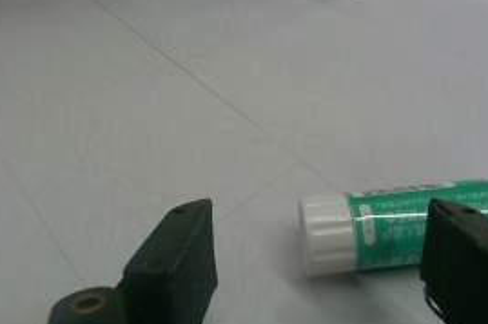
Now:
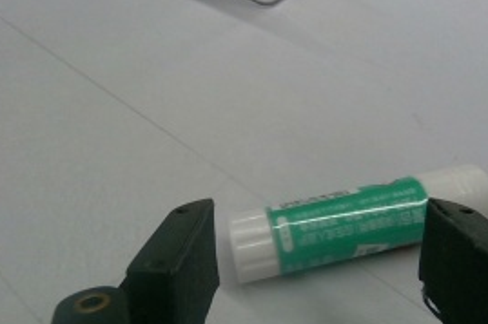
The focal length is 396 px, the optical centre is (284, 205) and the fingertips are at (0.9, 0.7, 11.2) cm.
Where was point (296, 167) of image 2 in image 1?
[374, 157]
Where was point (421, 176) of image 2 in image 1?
out of view
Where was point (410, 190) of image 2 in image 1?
out of view
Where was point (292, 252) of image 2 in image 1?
[374, 246]
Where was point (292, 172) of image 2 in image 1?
[370, 162]
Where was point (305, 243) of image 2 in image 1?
[390, 237]
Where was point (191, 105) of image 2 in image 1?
[261, 84]
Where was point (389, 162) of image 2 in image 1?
[479, 159]
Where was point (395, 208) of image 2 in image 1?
out of view
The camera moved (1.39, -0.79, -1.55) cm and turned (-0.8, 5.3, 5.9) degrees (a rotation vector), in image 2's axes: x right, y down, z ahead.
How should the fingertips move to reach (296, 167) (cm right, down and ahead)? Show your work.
In image 1: (374, 157)
Lens distortion: small
With the camera's turn undone = (374, 157) rotated by (0.8, -5.3, -5.9) degrees = (331, 145)
Disparity in x = 331 - 296 = 35 px
Pixels from centre = 331 - 284 = 47 px
Depth = (focal length * move right - pixels from centre * move ahead) / disparity = (396 * 1.39 - 47 * (-1.55)) / 35 = (550.44 - (-72.85)) / 35 = 623.29 / 35 = 17.8 cm
Right of the camera = (x - centre x) * depth / focal length = (296 - 284) * 17.8 / 396 = 0.5 cm
Down from the camera = (y - centre y) * depth / focal length = (167 - 205) * 17.8 / 396 = -1.7 cm
Offset = (right, down, depth) - fingertips = (0.5, -1.7, 17.8) - (0.9, 0.7, 11.2) = (-0.4, -2.4, 6.6) cm
Between the fingers? no
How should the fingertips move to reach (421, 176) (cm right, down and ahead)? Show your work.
In image 1: out of view, so can't triangulate
Depth ~ 14.8 cm
Right of the camera = (x - centre x) * depth / focal length = (421 - 284) * 14.8 / 396 = 5.1 cm
Down from the camera = (y - centre y) * depth / focal length = (176 - 205) * 14.8 / 396 = -1.1 cm
Offset = (right, down, depth) - fingertips = (5.1, -1.1, 14.8) - (0.9, 0.7, 11.2) = (4.2, -1.8, 3.6) cm
Between the fingers? no
